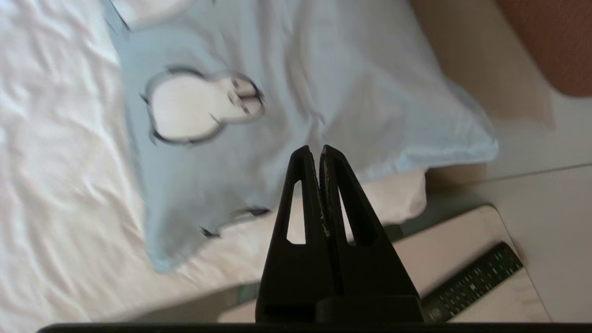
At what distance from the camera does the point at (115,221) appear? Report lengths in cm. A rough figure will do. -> 37 centimeters
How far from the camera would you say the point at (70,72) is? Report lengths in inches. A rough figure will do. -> 16 inches
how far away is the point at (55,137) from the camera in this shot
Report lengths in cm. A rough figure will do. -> 38 centimeters
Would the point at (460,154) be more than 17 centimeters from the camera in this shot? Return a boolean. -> true
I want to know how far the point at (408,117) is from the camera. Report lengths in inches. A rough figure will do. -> 11 inches
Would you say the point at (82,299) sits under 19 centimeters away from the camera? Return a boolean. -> false
